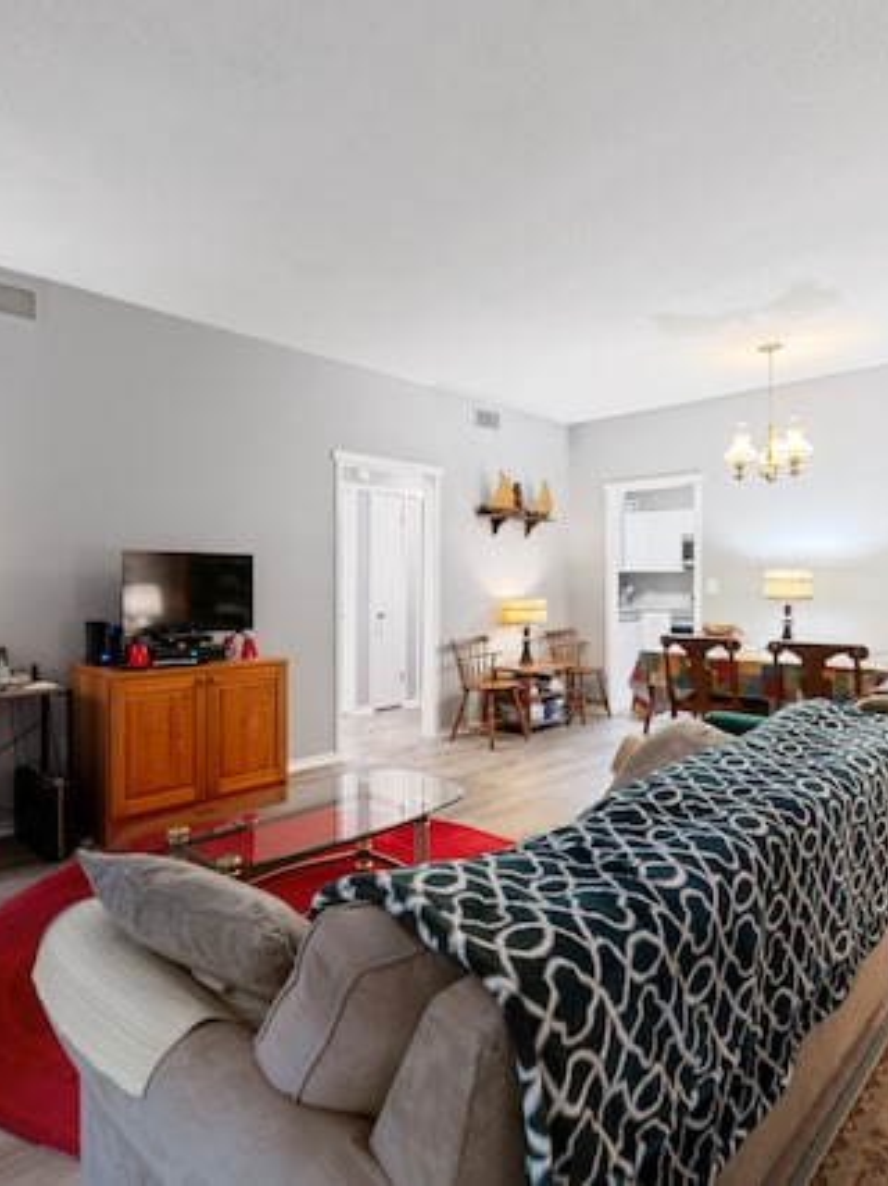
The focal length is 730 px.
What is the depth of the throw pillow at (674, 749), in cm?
222.7
